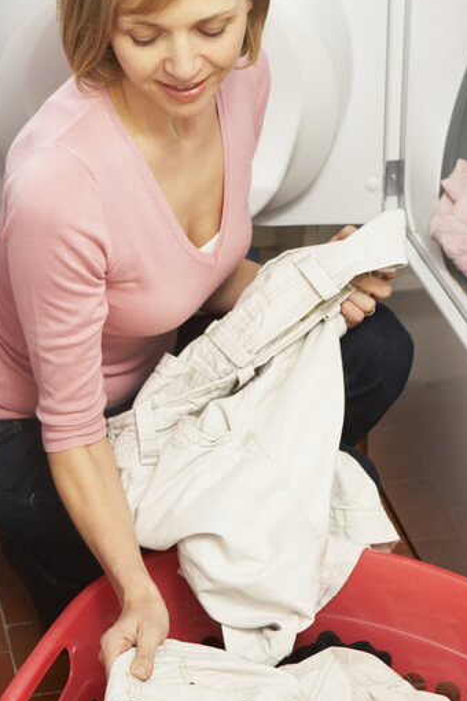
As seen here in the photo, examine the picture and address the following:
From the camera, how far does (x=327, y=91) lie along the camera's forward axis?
2.09 meters

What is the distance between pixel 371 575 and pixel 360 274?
0.40 m

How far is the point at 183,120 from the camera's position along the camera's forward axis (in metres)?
1.65

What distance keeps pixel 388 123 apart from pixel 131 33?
79 centimetres

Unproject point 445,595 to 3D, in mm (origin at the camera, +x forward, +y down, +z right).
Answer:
(1645, 313, 271)

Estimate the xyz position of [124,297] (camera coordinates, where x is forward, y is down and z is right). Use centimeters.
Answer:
(164, -7, -14)

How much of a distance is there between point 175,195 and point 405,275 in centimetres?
89

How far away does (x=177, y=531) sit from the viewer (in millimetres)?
1573

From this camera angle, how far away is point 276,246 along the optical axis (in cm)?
261

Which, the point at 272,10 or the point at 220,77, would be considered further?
the point at 272,10

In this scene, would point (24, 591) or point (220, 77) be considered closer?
point (220, 77)

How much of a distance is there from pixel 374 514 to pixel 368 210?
2.25ft

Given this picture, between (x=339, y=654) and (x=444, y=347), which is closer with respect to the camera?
(x=339, y=654)

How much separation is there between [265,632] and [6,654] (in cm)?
56

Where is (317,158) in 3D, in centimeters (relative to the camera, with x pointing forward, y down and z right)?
(216, -32, 14)

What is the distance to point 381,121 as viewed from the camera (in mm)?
2161

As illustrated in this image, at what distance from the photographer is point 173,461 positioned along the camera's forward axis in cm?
163

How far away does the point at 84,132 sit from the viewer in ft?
5.07

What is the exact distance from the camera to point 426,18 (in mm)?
2054

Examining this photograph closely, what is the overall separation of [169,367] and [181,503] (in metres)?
0.23

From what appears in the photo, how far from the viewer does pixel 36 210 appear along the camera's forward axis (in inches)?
58.2
